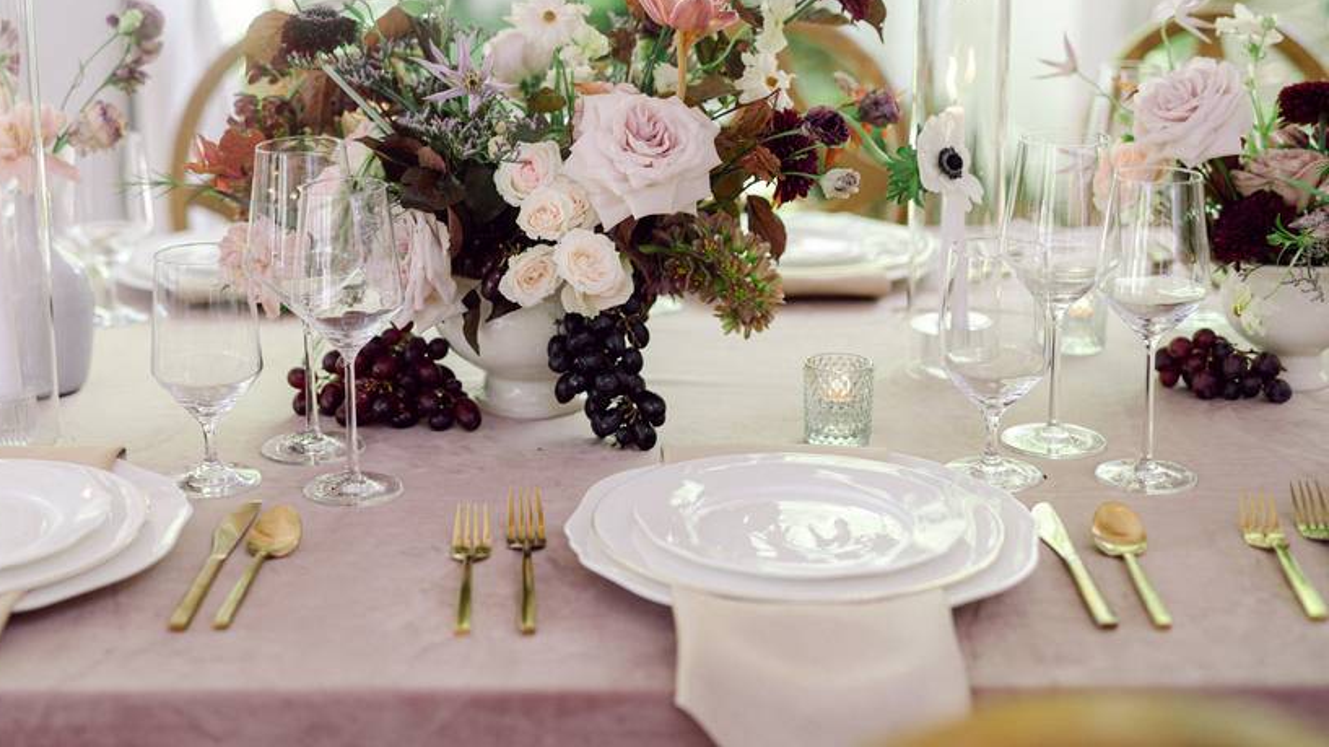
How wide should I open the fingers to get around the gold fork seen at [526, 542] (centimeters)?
2.2

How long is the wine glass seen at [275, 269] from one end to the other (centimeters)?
20.7

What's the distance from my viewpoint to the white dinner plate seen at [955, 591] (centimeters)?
141.5

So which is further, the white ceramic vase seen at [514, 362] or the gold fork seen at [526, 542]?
white ceramic vase

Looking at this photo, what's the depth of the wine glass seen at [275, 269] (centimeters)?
156.5

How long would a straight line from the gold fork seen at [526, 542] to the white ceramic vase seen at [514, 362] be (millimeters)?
248

